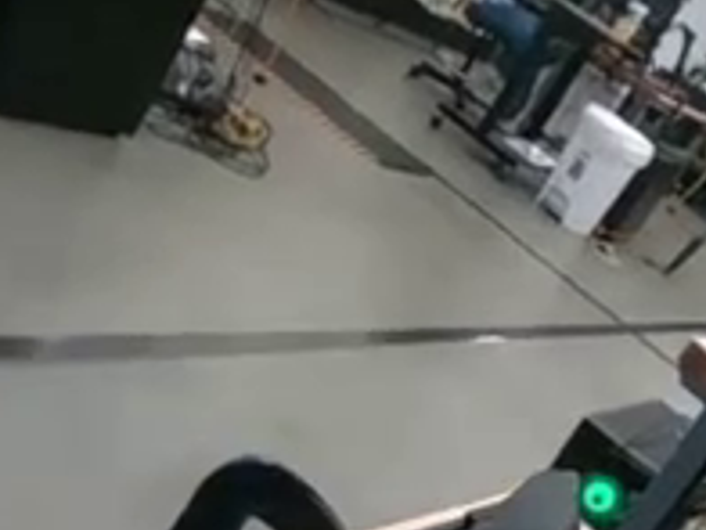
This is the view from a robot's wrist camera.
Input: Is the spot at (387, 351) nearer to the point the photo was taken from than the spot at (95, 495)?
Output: nope
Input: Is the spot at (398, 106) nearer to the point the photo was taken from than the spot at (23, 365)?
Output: nope
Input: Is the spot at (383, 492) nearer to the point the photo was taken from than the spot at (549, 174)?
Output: yep
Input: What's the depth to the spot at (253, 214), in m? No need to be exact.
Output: 4.1 m
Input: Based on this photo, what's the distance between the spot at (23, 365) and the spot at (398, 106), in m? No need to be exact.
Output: 3.8 m
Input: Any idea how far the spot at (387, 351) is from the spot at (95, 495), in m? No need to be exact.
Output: 1.4 m
